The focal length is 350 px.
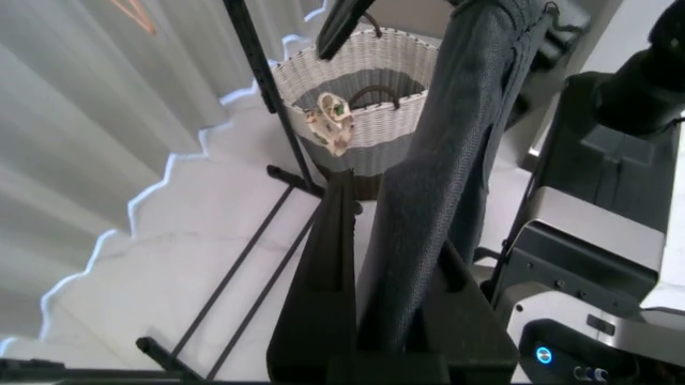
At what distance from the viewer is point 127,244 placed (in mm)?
1260

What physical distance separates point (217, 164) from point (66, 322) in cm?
73.2

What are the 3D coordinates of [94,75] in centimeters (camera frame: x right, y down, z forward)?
(-72.0, -35.6, 101.0)

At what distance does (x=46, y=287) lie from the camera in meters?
1.16

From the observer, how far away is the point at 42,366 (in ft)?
1.95

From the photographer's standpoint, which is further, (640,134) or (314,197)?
(314,197)

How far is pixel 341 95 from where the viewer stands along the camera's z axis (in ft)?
3.85

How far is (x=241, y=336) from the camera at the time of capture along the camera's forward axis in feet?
3.48

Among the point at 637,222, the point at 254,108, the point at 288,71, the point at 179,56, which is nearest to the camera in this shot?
the point at 637,222

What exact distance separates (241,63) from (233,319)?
1.03m

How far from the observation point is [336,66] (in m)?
1.07

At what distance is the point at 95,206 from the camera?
1167 mm

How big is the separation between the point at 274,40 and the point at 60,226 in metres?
1.11

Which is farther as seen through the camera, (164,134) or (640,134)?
(164,134)

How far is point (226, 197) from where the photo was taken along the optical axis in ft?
4.30

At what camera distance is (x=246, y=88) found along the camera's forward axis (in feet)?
5.11

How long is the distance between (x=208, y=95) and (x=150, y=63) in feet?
0.85

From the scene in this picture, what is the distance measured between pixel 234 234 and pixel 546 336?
105.3cm

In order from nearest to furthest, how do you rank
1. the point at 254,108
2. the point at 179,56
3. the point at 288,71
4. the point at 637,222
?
the point at 637,222
the point at 288,71
the point at 179,56
the point at 254,108

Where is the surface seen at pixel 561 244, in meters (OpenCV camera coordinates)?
(0.254, 0.056, 0.394)

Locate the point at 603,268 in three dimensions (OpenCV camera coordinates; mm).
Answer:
(294, 82, 382)

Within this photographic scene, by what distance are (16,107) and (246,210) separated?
68.8 cm

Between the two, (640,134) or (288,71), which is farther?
(288,71)
